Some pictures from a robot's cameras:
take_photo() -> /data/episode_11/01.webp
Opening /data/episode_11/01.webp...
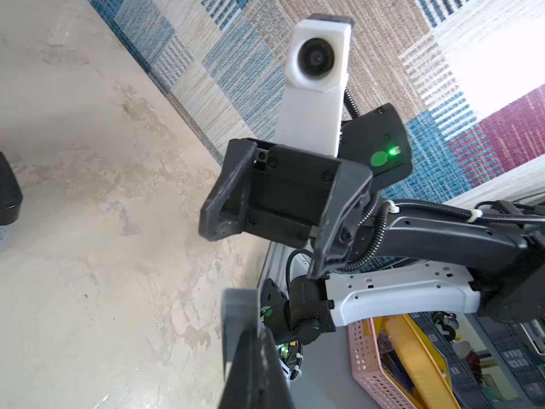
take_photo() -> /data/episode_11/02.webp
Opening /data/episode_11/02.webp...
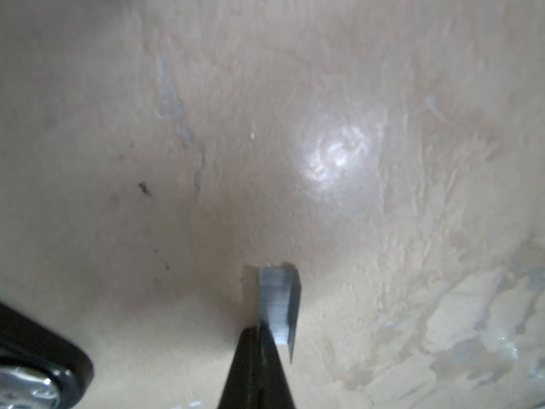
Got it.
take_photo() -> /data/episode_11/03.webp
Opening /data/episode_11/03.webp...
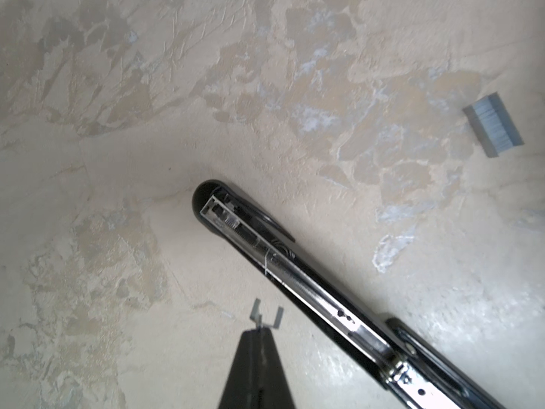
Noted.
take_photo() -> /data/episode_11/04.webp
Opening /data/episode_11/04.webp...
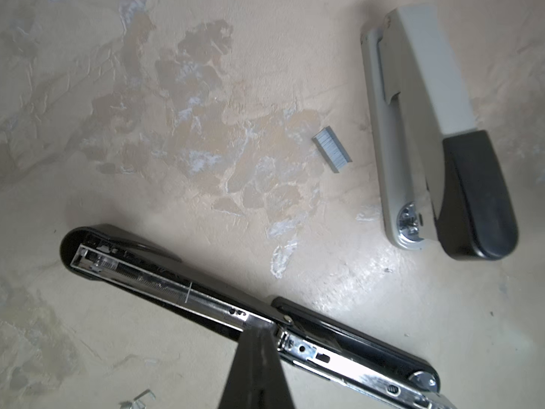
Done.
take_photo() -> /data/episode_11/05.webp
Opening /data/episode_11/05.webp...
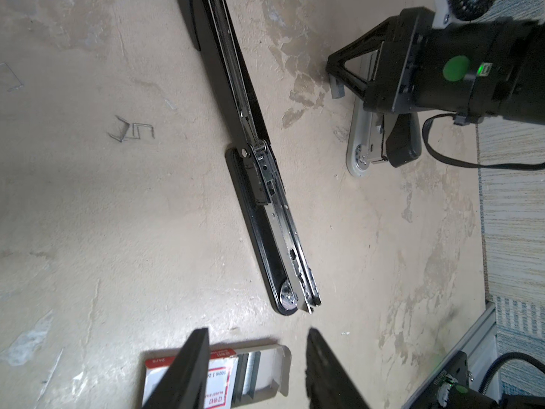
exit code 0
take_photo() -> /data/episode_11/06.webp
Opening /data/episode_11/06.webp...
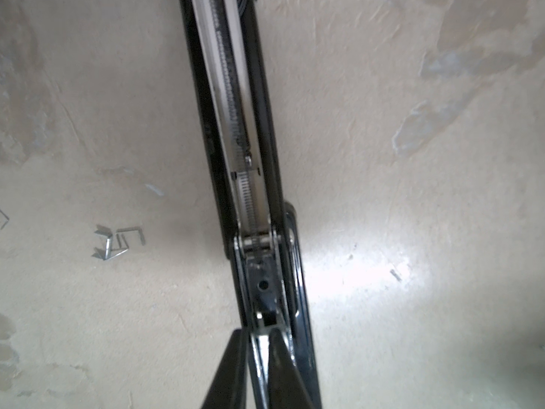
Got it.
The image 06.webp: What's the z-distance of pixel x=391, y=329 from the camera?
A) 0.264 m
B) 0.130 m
B) 0.130 m
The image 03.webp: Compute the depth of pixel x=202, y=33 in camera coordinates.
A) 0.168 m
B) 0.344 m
A) 0.168 m
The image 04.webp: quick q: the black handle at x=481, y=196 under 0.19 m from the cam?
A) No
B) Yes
B) Yes
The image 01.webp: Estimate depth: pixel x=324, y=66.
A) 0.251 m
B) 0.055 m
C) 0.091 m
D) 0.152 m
D) 0.152 m
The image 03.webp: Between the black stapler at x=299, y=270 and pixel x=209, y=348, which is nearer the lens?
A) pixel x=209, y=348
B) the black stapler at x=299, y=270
B) the black stapler at x=299, y=270
